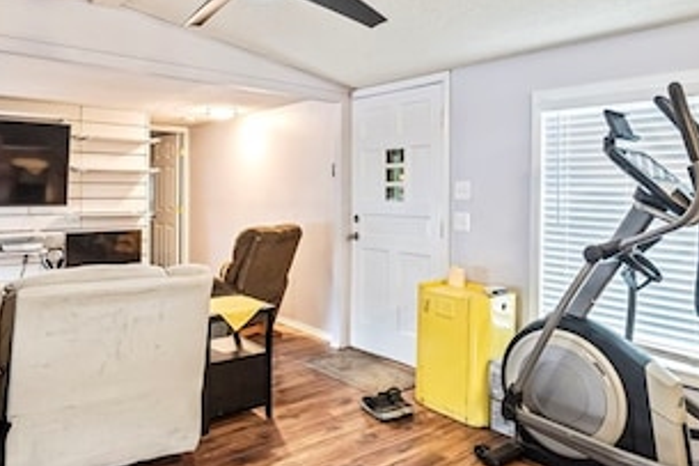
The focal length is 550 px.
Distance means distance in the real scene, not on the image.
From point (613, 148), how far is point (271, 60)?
2.56m

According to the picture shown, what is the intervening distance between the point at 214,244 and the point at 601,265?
4714mm

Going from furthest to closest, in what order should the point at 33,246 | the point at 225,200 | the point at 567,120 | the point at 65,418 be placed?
the point at 225,200, the point at 33,246, the point at 567,120, the point at 65,418

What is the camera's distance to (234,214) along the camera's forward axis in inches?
240

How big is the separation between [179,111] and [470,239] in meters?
3.37

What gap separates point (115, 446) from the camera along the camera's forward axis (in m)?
2.52

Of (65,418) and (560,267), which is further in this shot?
(560,267)

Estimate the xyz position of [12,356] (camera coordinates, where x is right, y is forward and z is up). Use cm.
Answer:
(-137, 219, -49)

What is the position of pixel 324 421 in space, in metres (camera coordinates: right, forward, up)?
(-0.17, 3.33, -1.08)

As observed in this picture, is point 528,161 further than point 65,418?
Yes

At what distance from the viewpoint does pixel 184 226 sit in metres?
6.86

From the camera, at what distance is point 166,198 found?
6.93m

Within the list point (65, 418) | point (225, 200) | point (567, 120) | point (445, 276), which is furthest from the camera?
point (225, 200)

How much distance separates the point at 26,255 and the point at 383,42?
3.89m

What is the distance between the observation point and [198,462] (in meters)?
2.79

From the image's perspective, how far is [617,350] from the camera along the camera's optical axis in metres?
2.58

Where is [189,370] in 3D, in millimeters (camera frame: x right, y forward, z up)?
(-792, 2687, -650)

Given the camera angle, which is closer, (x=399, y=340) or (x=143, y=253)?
(x=399, y=340)

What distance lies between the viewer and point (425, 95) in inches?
160

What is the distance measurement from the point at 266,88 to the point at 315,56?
0.52 metres

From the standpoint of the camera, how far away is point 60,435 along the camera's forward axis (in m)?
2.37

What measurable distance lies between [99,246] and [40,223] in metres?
0.59

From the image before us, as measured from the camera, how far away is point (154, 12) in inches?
132
